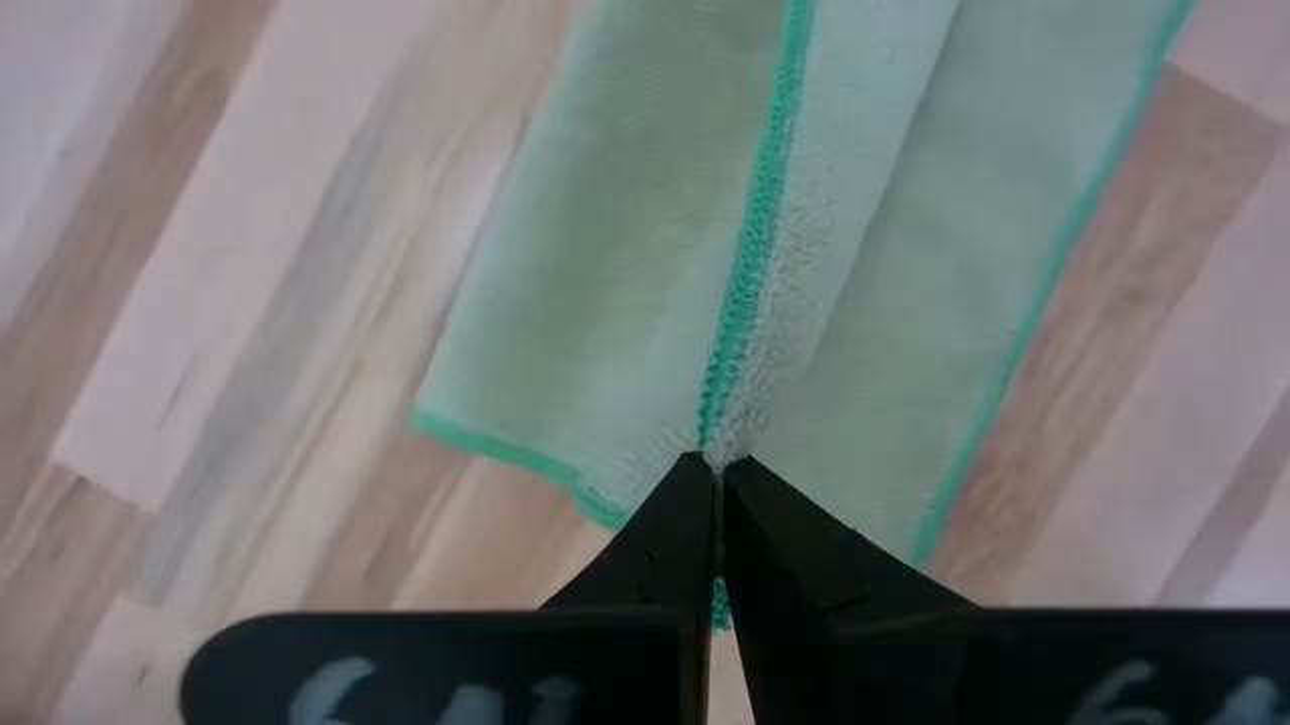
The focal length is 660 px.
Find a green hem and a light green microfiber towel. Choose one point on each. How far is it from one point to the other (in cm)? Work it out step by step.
Green hem: pixel (1085, 204), depth ≈ 21.2 cm
Light green microfiber towel: pixel (678, 341), depth ≈ 21.5 cm
Gap in the image plane ≈ 14.1 cm
Depth gap = 21.5 − 21.2 = 0.3 cm
Distance = √(gap in the image plane² + depth gap²) = √(14.1² + 0.3²) = 14.1 cm
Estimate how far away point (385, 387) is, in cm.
22.2
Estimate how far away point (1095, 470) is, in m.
0.215
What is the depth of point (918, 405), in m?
0.216
